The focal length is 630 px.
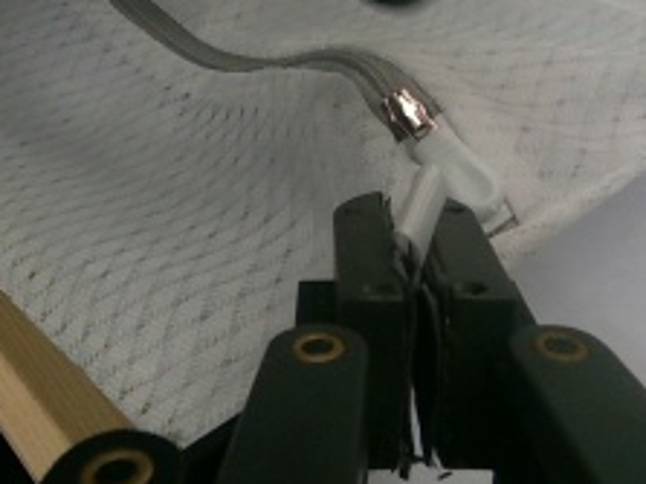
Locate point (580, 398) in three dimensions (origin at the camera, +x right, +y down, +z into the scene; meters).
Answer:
(0.025, 0.015, 0.061)

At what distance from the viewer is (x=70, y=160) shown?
186 mm

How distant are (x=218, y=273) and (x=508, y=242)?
0.228ft

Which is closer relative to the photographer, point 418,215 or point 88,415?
point 418,215

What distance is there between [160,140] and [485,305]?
135 mm

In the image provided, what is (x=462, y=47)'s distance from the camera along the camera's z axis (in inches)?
7.75

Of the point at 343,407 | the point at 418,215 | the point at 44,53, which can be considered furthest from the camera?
the point at 44,53

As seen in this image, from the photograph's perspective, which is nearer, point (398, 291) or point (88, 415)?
point (398, 291)

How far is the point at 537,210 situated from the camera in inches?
6.05

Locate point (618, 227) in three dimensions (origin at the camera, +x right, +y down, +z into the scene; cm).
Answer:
(8.6, -0.4, 18.1)

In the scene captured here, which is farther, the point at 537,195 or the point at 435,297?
the point at 537,195

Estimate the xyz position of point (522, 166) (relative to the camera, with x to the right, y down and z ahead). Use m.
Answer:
(0.053, -0.020, 0.164)

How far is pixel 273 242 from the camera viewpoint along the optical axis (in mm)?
158

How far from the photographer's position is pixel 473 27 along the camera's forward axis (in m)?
0.204

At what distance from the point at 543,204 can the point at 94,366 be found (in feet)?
0.373

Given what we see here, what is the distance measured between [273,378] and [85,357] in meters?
0.096

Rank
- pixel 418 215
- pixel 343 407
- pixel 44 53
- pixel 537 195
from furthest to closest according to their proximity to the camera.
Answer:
pixel 44 53, pixel 537 195, pixel 418 215, pixel 343 407

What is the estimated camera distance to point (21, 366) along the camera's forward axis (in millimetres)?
171

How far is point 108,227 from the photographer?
0.171m

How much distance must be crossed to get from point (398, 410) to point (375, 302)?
0.55 inches

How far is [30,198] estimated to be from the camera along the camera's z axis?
7.10 inches

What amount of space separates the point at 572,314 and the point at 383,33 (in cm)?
10.6

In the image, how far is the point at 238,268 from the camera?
156 mm
